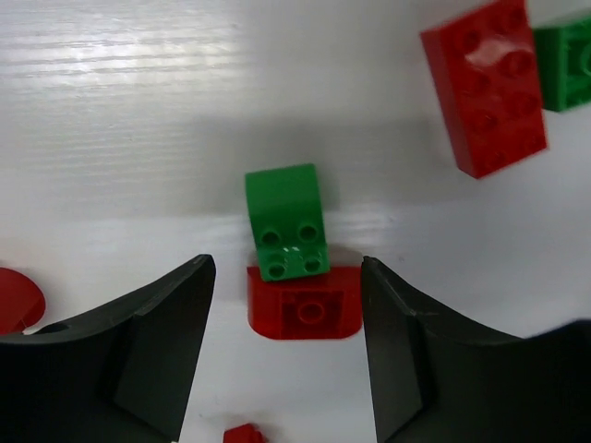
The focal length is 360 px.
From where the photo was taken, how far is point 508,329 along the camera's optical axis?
217mm

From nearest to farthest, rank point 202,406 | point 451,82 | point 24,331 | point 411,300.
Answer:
point 411,300 → point 451,82 → point 24,331 → point 202,406

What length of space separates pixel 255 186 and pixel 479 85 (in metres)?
0.097

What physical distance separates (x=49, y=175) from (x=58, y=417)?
130 mm

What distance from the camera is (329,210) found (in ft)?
0.576

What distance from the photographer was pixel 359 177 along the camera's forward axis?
169mm

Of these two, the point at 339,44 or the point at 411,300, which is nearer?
the point at 411,300

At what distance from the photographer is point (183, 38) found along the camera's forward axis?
0.460 ft

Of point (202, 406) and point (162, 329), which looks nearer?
point (162, 329)

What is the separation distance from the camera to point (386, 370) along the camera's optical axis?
0.318ft

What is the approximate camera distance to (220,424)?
9.27 inches

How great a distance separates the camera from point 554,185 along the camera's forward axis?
17.8 cm

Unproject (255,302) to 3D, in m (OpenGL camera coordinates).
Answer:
(-0.019, -0.037, -0.175)

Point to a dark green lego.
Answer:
(285, 221)

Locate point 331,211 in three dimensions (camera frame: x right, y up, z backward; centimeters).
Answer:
(1.7, 0.6, -17.6)

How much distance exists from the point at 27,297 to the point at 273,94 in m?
0.153

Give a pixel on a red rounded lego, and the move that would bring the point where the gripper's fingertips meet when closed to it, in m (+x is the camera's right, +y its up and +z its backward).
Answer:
(305, 312), offset (0.011, -0.026, -0.026)

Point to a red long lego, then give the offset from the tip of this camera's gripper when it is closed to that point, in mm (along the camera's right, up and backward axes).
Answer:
(487,86), offset (79, 69, 13)

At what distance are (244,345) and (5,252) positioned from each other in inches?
5.08

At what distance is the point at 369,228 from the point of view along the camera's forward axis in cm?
18.1
